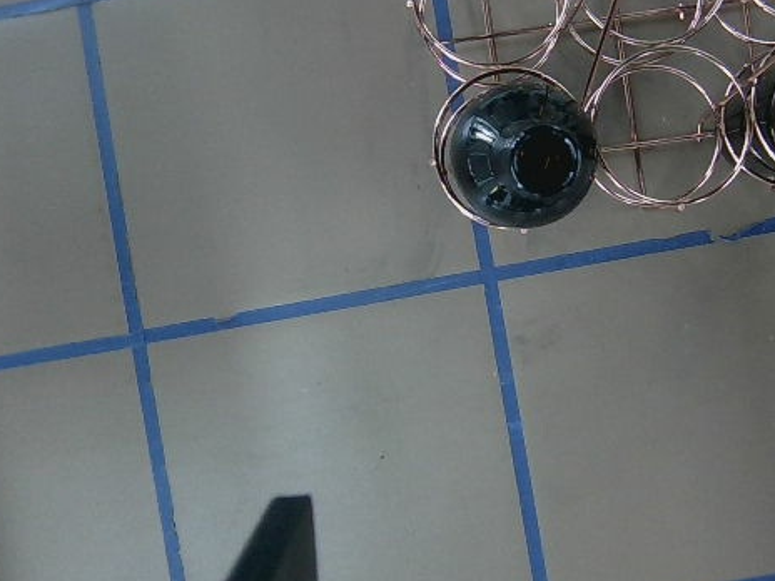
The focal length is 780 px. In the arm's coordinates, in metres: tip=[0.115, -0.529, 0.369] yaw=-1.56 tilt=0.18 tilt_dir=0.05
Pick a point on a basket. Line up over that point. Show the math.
Basket: pixel (652, 40)
Going straight down, the gripper lands at: (513, 344)
Gap right in the image ≈ 0.100 m
Gap up in the image ≈ 0.205 m
Image right, in the arm's axes = (cos(yaw), sin(yaw)) = (cos(-1.56), sin(-1.56)) = (0.011, -1.000)
Image up, in the arm's axes = (-sin(yaw), cos(yaw)) = (1.000, 0.011)
Move = gap right × image right + gap up × image up = 0.100 × (0.011, -1.000) + 0.205 × (1.000, 0.011) = (0.206, -0.098) m
New position = tip + move = (0.115, -0.529) + (0.206, -0.098) = (0.321, -0.627) m
Distance to move = √(0.206² + (-0.098)²) = 0.228 m
Lined up before moving (within 0.02 m)? 0.228 ≥ 0.02, so no
